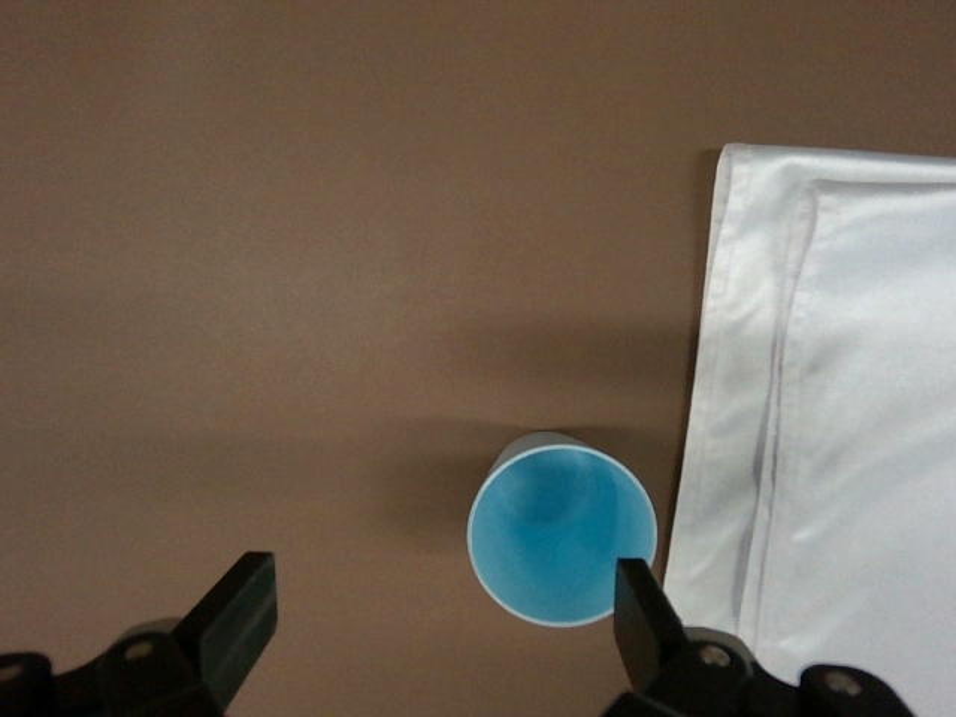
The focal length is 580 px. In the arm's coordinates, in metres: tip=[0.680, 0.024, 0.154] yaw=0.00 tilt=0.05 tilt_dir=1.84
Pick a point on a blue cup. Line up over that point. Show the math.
Blue cup: at (559, 508)
Spot straight below the gripper: (468, 468)
Offset right in the image ≈ 0.049 m
Offset up in the image ≈ -0.023 m
Image right, in the arm's axes = (cos(yaw), sin(yaw)) = (cos(0.00), sin(0.00)) = (1.000, 0.000)
Image up, in the arm's axes = (-sin(yaw), cos(yaw)) = (0.000, 1.000)
Move = offset right × image right + offset up × image up = 0.049 × (1.000, 0.000) + (-0.023) × (0.000, 1.000) = (0.049, -0.023) m
New position = tip + move = (0.680, 0.024) + (0.049, -0.023) = (0.729, 0.001) m
Length of the move = √(0.049² + (-0.023)²) = 0.054 m
Lined up to begin with (within 0.02 m)? 0.054 ≥ 0.02, so no
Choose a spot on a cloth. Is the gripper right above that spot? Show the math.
Cloth: at (814, 538)
Spot straight below the gripper: (468, 468)
Offset right in the image ≈ 0.188 m
Offset up in the image ≈ -0.041 m
Image right, in the arm's axes = (cos(yaw), sin(yaw)) = (cos(0.00), sin(0.00)) = (1.000, 0.000)
Image up, in the arm's axes = (-sin(yaw), cos(yaw)) = (0.000, 1.000)
Move = offset right × image right + offset up × image up = 0.188 × (1.000, 0.000) + (-0.041) × (0.000, 1.000) = (0.188, -0.041) m
New position = tip + move = (0.680, 0.024) + (0.188, -0.041) = (0.868, -0.017) m
Length of the move = √(0.188² + (-0.041)²) = 0.192 m
Lined up (within 0.02 m)? 0.192 ≥ 0.02, so no
